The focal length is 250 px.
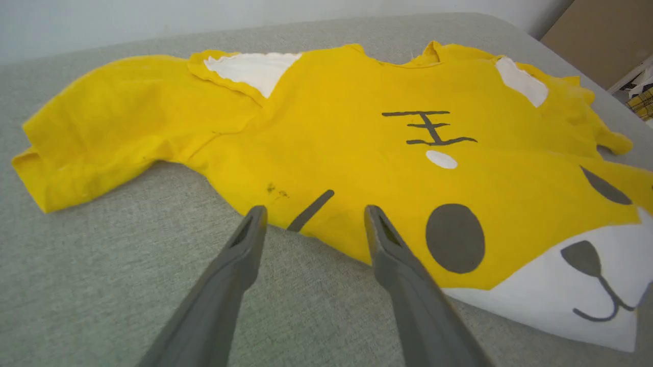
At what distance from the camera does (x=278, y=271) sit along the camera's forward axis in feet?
0.401

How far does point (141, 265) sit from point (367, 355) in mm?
111

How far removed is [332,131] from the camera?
166mm

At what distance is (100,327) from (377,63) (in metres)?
0.232

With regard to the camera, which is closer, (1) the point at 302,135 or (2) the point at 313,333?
(2) the point at 313,333

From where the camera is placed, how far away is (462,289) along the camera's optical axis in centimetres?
12.1

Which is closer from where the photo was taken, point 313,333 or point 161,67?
point 313,333

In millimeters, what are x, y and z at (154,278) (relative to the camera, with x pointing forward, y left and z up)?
(111, 77, -46)

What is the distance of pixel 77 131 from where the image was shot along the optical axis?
126 millimetres

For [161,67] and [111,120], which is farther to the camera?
[161,67]

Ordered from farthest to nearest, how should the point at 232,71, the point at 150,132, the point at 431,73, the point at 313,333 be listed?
the point at 431,73
the point at 232,71
the point at 150,132
the point at 313,333

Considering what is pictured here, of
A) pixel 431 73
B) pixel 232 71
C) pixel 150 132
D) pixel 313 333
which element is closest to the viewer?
pixel 313 333

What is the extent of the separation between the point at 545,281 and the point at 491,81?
0.192 metres

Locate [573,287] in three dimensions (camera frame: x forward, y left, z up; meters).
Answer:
(0.111, -0.115, -0.051)

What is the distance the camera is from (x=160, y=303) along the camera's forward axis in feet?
0.350

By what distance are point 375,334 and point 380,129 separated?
125 millimetres

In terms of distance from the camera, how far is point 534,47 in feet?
1.248

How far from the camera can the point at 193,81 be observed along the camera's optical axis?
160mm

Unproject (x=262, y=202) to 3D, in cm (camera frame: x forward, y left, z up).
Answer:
(12.9, 3.2, -1.3)

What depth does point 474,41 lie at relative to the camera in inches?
13.26

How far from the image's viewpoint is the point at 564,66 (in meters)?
0.358

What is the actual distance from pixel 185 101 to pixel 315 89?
3.32 inches

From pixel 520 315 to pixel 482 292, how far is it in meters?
0.021
